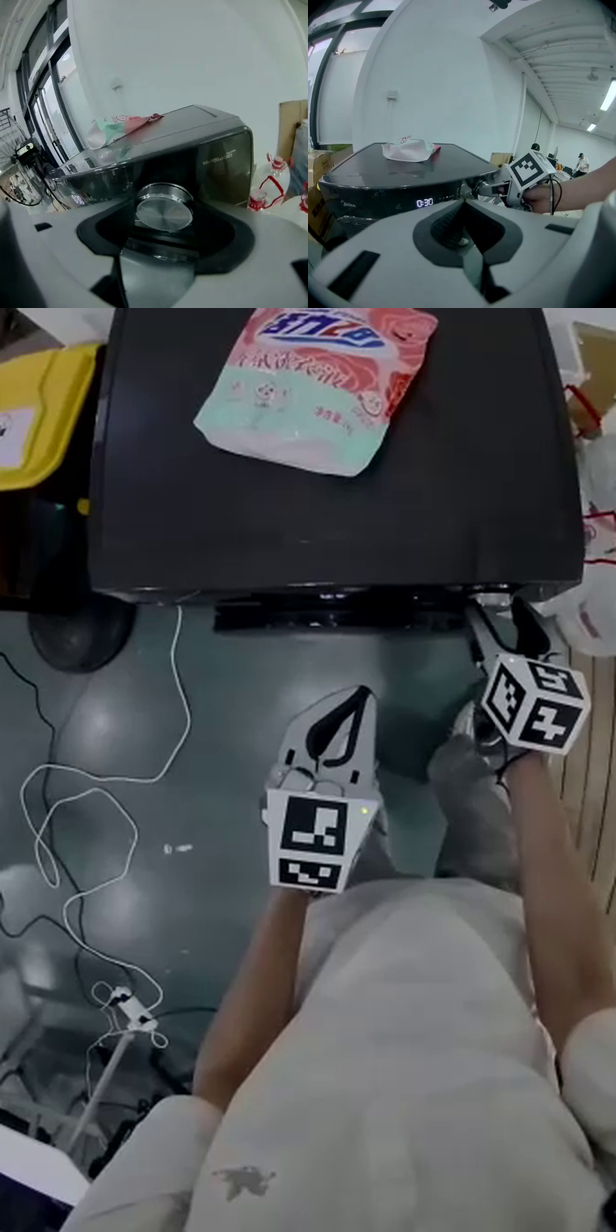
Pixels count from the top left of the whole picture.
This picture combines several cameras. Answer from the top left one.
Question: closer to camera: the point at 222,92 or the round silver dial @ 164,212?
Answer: the round silver dial @ 164,212

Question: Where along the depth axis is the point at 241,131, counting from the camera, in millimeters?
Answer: 70 millimeters

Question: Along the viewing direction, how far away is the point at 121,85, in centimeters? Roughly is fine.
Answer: 75 centimeters

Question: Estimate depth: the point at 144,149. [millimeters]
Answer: 123 millimeters

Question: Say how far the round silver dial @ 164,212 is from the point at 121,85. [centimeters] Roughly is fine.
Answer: 96 centimeters

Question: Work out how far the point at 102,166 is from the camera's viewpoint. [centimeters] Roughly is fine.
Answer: 13 centimeters

